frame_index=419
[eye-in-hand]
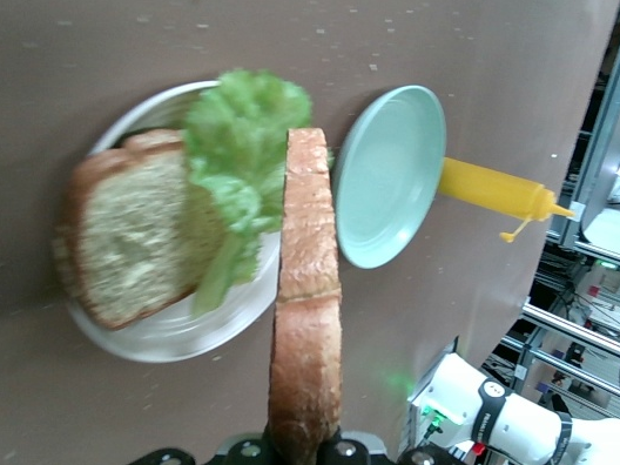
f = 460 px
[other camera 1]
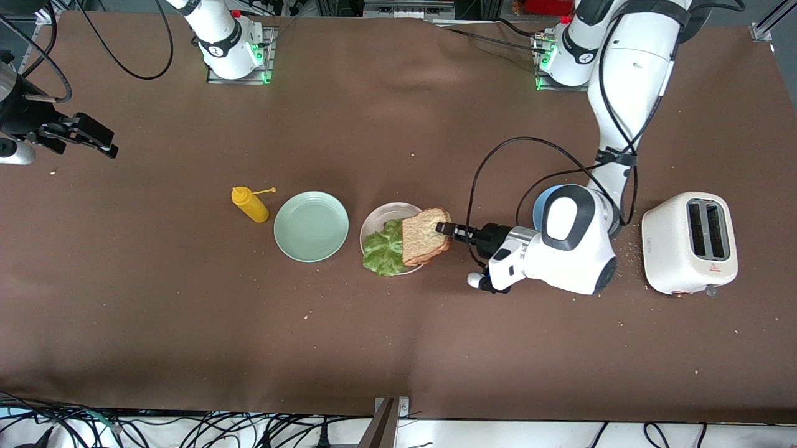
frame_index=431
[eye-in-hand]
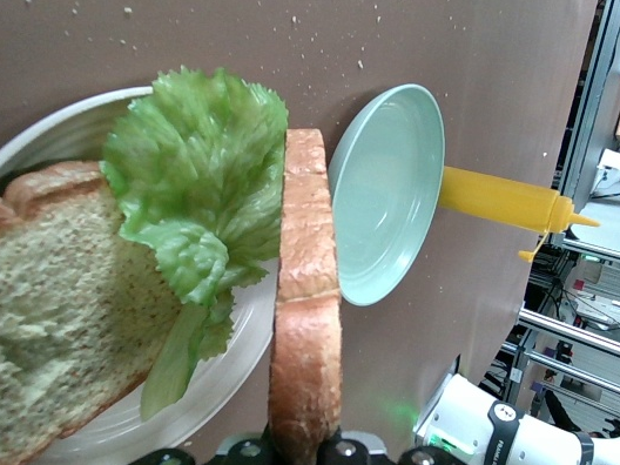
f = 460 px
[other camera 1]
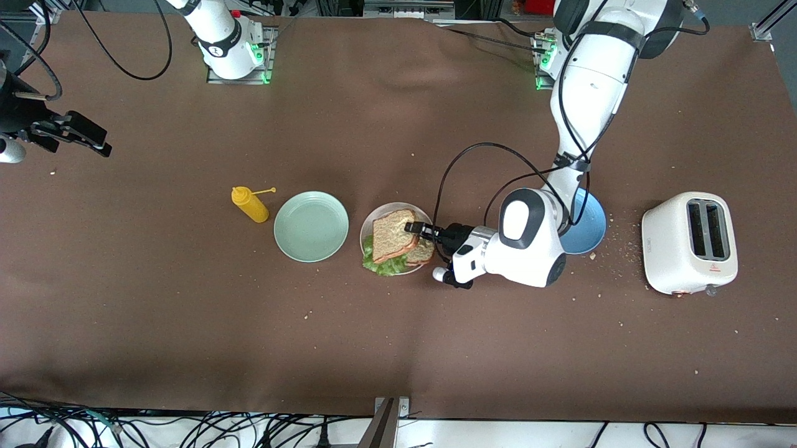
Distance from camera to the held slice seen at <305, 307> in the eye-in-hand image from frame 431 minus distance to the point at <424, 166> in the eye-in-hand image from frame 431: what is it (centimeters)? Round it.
-35 centimetres
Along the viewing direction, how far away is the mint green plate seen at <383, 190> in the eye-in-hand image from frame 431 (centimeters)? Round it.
44 centimetres
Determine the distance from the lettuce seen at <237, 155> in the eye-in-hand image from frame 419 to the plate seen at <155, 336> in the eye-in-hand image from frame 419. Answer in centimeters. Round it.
14 centimetres
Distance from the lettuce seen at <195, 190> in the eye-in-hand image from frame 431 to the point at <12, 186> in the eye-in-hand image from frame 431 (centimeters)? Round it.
7 centimetres
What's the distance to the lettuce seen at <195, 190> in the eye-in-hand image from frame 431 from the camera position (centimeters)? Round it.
21 centimetres
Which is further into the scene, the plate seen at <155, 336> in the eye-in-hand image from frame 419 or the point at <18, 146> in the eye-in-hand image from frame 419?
the plate seen at <155, 336> in the eye-in-hand image from frame 419
